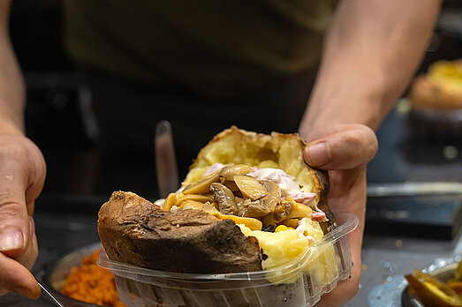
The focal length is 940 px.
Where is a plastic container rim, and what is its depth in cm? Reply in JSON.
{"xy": [243, 275], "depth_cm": 59.1}
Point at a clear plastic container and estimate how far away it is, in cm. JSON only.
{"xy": [243, 287], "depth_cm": 59.6}
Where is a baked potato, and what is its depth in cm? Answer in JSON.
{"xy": [225, 211], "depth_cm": 64.3}
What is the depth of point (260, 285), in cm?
59.5
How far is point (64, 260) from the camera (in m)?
0.853
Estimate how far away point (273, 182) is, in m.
0.664
